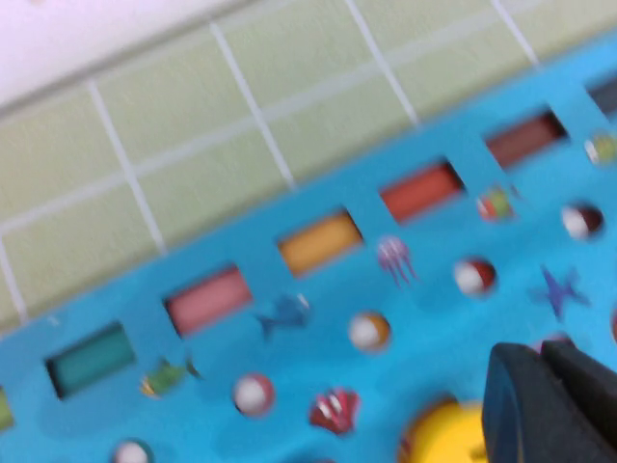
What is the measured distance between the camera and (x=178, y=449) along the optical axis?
169mm

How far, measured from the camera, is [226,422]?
17.1 centimetres

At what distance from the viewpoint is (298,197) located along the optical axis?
0.191m

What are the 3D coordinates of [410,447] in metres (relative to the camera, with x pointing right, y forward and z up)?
(0.028, 0.167, -0.059)

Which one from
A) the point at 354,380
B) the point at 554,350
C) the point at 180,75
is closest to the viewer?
the point at 554,350

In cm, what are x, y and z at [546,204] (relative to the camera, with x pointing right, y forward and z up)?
(7.5, 18.8, 1.1)

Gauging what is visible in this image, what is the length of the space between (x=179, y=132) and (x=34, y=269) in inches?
2.59

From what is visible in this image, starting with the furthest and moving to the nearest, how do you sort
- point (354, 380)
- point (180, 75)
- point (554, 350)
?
point (180, 75) > point (354, 380) > point (554, 350)

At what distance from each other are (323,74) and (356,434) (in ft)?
0.405

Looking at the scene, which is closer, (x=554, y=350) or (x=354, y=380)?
(x=554, y=350)

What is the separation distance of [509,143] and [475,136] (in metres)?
0.012

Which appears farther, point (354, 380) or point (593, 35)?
point (593, 35)

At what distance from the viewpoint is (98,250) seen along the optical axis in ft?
0.633

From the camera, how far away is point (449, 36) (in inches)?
8.52

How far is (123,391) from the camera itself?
6.87 inches

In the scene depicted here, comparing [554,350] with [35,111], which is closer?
[554,350]

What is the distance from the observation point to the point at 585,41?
21.4cm

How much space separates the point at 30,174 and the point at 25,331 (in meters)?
0.055

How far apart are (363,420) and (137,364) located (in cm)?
6.9

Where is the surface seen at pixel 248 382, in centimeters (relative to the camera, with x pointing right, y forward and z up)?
(-1.8, 17.5, -4.3)

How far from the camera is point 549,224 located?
0.186 m

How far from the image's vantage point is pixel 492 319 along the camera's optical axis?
17.8cm
